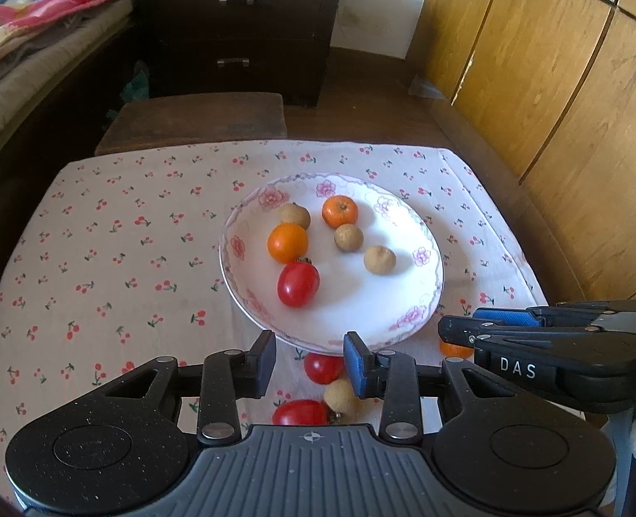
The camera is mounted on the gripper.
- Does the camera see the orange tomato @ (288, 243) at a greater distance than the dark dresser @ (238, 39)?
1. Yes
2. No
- 2.
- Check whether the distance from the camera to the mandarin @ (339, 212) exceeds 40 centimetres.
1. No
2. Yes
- 1.
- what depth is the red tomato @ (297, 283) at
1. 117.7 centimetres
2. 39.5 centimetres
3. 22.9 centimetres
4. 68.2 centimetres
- 3.
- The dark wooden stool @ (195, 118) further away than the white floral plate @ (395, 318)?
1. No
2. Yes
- 2.
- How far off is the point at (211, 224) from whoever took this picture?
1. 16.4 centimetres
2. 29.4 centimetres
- 2.
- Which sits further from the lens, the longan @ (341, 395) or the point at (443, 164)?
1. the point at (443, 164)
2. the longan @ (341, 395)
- 1.
